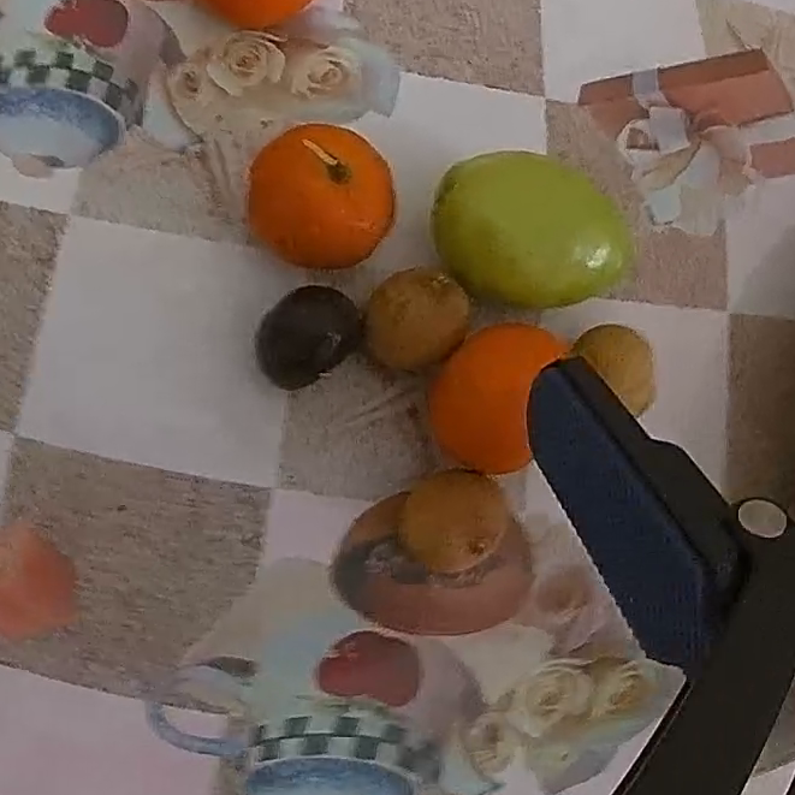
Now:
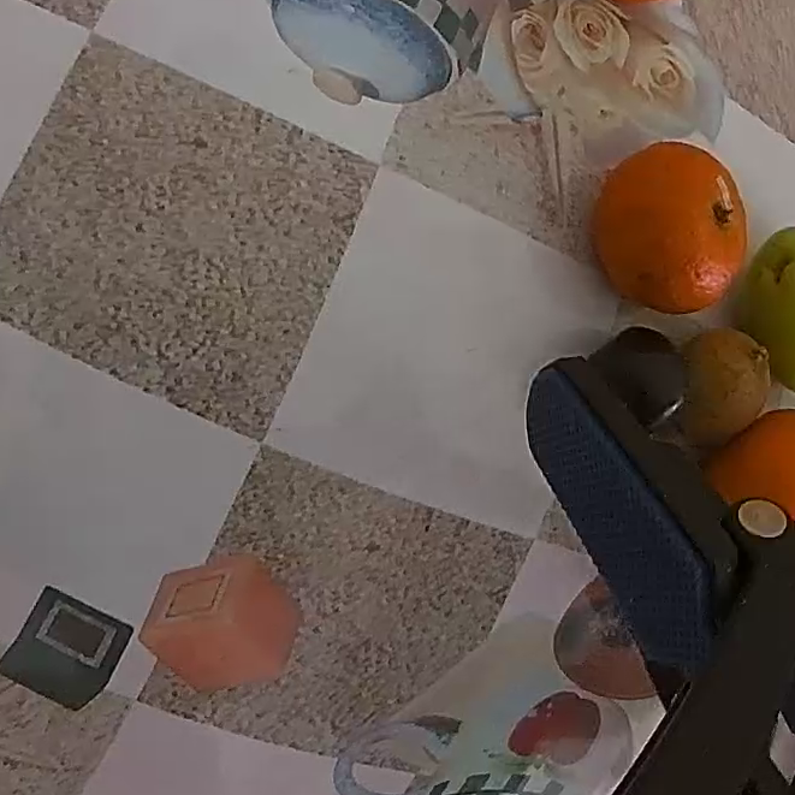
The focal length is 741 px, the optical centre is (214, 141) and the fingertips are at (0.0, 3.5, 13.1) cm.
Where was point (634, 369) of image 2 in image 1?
[285, 319]
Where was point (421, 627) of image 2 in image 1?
[185, 574]
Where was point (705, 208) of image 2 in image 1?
[316, 171]
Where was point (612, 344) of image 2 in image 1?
[279, 305]
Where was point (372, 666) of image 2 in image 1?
[148, 612]
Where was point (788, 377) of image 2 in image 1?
[494, 295]
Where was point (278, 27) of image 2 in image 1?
out of view
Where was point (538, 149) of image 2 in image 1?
[204, 169]
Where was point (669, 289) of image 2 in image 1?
[298, 246]
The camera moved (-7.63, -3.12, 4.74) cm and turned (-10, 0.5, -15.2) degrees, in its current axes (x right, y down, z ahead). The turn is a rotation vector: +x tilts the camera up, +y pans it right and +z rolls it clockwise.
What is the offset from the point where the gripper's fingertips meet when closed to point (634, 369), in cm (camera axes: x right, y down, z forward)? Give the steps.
Match in image 1: (285, 319)
Lens distortion: too large to triangulate
Depth by eye ≈ 12.6 cm
Right of the camera ≈ 8.4 cm
Down from the camera ≈ 4.6 cm
From the fingertips = (right, down, depth) - fingertips = (8.4, 4.6, 12.6) - (0.0, 3.5, 13.1) = (8.4, 1.1, -0.5) cm
Between the fingers? no
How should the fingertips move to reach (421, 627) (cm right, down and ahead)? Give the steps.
Match in image 1: (185, 574)
Lens distortion: too large to triangulate
Depth by eye ≈ 12.8 cm
Right of the camera ≈ 4.4 cm
Down from the camera ≈ 10.3 cm
From the fingertips = (right, down, depth) - fingertips = (4.4, 10.3, 12.8) - (0.0, 3.5, 13.1) = (4.4, 6.8, -0.3) cm
Between the fingers? no
